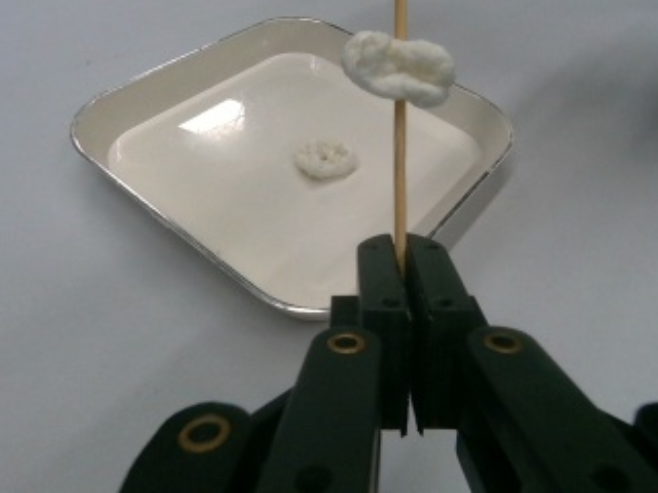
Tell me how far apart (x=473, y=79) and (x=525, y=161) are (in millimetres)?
72

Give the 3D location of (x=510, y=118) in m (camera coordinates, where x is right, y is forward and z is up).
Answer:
(0.100, 0.239, 0.070)

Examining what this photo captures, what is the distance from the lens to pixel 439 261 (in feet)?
0.28

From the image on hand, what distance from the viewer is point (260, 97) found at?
0.755 feet

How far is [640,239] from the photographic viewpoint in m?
0.19

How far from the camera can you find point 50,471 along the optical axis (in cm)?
12.4

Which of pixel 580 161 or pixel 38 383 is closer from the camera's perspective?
pixel 38 383

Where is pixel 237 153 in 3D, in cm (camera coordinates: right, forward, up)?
(-4.1, 20.4, 4.2)

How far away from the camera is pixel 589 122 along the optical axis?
242 millimetres

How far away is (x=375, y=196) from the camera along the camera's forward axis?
0.19 meters

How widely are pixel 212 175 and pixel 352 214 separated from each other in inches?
2.47

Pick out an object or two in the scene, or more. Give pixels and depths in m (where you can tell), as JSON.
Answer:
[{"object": "thin wooden skewer", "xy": [399, 185]}, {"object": "square white tray", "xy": [120, 103], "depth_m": 0.201}]

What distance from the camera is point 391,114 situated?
229 millimetres

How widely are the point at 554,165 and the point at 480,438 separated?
0.19 metres

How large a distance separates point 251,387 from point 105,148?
12.5 cm

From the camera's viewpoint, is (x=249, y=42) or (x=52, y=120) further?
(x=249, y=42)

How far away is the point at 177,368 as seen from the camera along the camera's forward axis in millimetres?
143

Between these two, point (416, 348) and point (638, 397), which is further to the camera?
point (638, 397)
